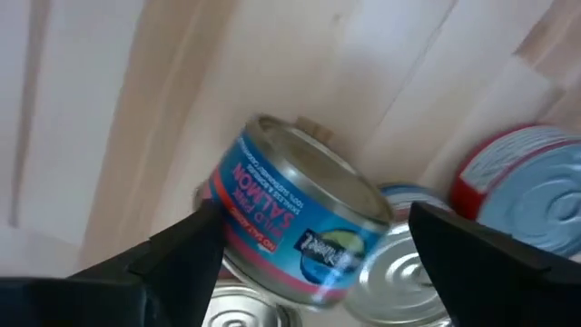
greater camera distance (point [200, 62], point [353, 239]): point [200, 62]
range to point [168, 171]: 168 mm
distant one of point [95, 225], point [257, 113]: point [95, 225]
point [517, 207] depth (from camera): 159 mm
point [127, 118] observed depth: 153 mm
